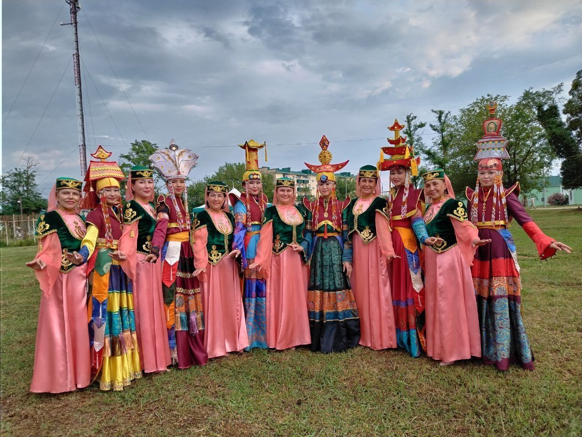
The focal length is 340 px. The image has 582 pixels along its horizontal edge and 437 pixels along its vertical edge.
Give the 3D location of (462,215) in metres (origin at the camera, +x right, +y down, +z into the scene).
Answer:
(1.86, -0.04, 3.66)

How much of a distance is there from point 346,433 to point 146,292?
2.47 meters

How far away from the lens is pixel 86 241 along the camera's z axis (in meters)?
3.37

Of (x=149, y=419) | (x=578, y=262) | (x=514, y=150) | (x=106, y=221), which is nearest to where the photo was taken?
(x=149, y=419)

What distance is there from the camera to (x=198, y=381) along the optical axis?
11.9 ft

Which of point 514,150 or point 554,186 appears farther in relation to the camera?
point 554,186

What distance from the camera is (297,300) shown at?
4410mm

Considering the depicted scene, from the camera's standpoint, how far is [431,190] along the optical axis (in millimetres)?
3914

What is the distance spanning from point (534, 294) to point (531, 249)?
626 centimetres

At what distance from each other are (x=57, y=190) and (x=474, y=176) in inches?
1022

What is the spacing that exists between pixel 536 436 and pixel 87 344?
13.3 feet

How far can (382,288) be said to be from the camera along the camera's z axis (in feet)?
13.8

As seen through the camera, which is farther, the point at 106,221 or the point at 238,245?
the point at 238,245

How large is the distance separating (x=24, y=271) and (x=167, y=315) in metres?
10.5

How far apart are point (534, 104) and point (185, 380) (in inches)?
1219

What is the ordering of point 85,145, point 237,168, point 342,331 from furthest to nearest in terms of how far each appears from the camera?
1. point 237,168
2. point 85,145
3. point 342,331

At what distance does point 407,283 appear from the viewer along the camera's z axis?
411 centimetres

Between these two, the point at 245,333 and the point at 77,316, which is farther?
the point at 245,333

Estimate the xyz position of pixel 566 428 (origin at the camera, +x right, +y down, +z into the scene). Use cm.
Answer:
(217, 165, 266)

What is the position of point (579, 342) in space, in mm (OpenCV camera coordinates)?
(3485, 1494, 4066)

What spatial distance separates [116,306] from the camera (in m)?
3.52

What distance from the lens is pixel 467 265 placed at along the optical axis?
369cm

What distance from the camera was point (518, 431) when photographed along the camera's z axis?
263cm
